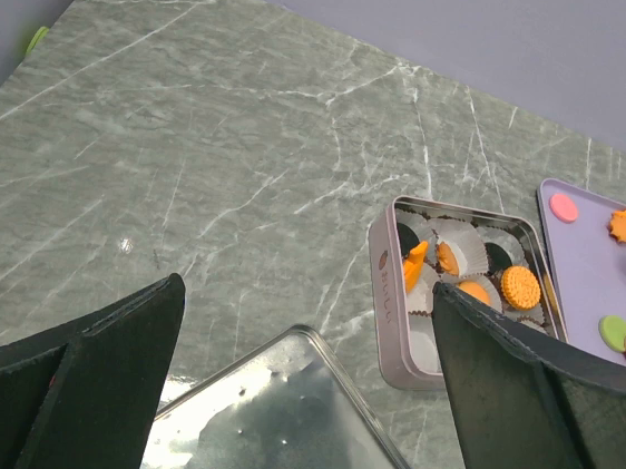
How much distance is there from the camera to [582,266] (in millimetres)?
557

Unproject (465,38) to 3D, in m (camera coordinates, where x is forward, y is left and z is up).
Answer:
(0.627, -0.222, 0.285)

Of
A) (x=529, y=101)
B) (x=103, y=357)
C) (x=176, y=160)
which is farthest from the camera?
(x=529, y=101)

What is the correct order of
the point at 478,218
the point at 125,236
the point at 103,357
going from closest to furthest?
the point at 103,357, the point at 125,236, the point at 478,218

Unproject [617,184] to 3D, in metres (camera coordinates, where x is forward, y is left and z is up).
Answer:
(0.683, -0.491, 0.081)

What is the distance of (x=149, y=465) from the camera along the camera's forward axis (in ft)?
1.032

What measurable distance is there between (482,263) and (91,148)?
1.367ft

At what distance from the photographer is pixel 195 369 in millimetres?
358

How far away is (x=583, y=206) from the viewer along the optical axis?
2.034 ft

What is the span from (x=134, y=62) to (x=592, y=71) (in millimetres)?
635

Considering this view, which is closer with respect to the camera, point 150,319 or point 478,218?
point 150,319

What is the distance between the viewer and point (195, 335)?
0.371m

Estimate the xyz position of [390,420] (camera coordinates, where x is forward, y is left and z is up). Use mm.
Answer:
(386, -69, -167)

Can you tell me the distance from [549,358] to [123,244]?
375 mm

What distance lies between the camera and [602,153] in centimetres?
71.4

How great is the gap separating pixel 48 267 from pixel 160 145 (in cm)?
16.2

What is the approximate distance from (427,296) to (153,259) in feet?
0.884

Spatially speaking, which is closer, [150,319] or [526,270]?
[150,319]

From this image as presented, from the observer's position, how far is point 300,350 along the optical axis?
39.1cm

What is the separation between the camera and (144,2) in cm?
54.6

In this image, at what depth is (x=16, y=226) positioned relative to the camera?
36.9 centimetres

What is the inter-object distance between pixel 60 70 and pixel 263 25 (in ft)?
0.873

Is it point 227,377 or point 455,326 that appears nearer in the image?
point 455,326
